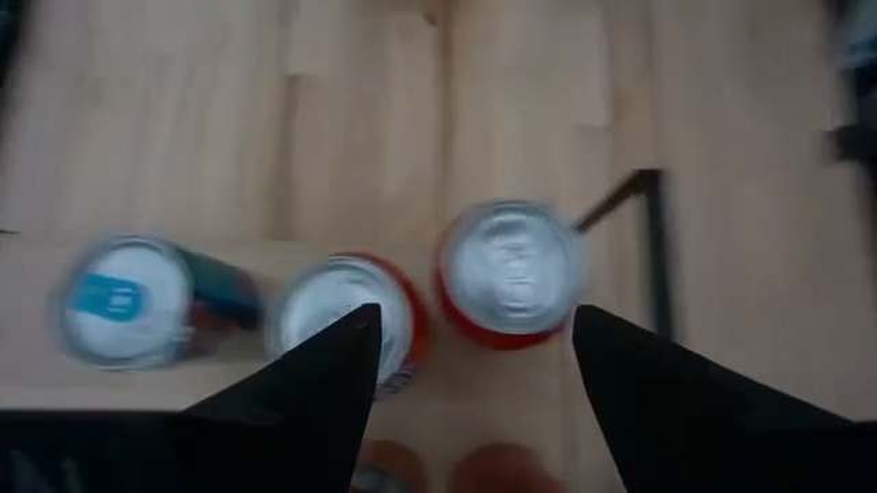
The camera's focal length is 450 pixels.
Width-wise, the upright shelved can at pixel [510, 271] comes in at 5.9 cm.
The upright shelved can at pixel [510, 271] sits 17.2 cm from the camera.
